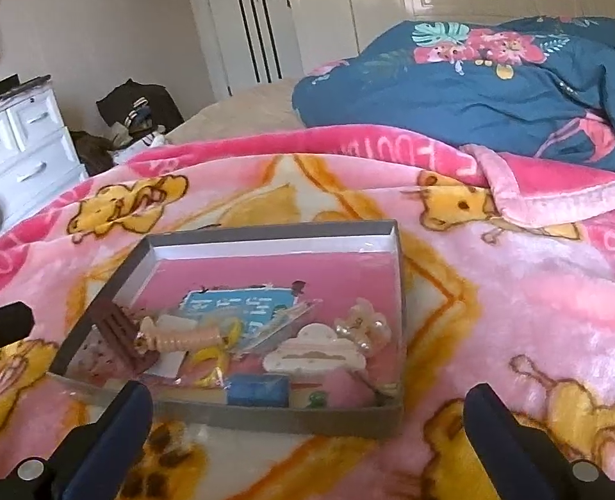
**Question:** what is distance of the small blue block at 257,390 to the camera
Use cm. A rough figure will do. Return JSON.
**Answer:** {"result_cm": 26}

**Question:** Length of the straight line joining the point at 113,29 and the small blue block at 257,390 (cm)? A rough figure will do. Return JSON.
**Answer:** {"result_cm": 265}

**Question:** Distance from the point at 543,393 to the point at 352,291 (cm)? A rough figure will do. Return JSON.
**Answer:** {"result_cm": 20}

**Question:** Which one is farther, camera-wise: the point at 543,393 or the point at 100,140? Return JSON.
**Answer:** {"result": "point at 100,140"}

